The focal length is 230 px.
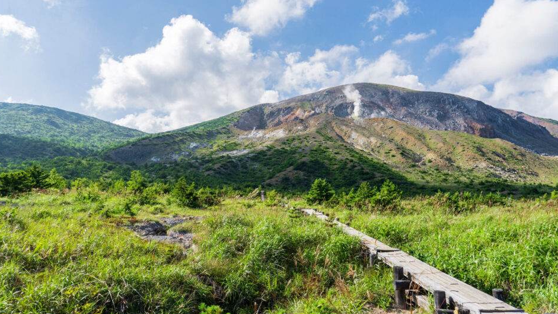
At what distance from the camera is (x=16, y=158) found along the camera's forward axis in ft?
241

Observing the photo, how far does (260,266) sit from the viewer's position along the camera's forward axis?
484 centimetres

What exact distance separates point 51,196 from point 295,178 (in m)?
46.8

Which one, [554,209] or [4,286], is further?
[554,209]

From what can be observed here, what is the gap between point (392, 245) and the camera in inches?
248

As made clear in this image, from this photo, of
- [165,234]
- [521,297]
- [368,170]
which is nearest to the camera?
[521,297]

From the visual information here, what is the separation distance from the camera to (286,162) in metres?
66.4

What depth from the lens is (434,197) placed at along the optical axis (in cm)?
1112

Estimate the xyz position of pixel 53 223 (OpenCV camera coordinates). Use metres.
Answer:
(-5.55, 1.65, 5.51)

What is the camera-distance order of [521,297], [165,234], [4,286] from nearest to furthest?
[4,286] → [521,297] → [165,234]

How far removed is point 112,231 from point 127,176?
59633mm

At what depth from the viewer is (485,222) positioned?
6.83 m

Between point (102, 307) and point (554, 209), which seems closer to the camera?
point (102, 307)

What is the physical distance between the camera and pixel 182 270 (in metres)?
4.14

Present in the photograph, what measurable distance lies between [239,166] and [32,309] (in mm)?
67680

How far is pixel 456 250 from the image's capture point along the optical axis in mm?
5113

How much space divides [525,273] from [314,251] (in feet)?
12.6

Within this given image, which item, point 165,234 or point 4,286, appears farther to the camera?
point 165,234

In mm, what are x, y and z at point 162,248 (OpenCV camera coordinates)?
(-2659, 2092, 5103)

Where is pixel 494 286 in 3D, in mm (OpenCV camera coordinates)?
(3852, 2321, 4022)

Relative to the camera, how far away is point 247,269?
15.3 ft

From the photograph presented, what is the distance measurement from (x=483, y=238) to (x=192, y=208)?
11.0 metres

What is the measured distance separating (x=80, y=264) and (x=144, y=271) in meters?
1.02
